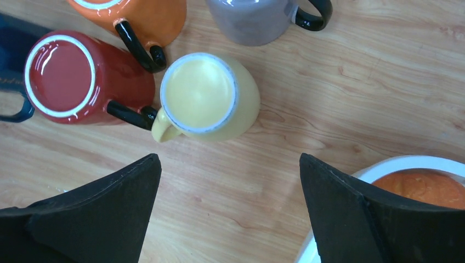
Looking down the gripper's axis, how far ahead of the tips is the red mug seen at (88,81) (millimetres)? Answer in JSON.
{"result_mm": 73}
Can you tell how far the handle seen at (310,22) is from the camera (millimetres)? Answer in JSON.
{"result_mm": 228}
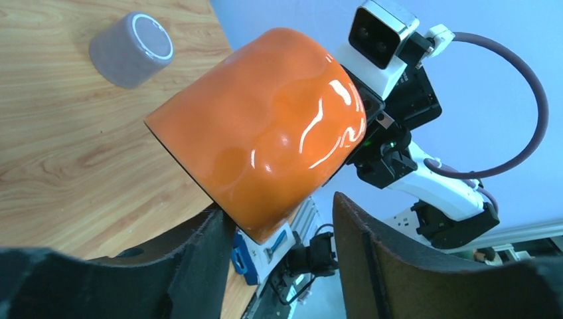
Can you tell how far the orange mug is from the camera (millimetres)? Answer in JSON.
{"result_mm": 111}
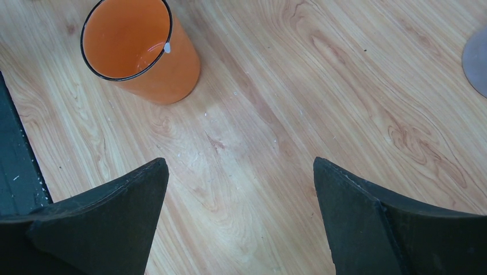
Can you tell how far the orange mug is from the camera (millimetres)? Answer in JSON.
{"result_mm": 281}
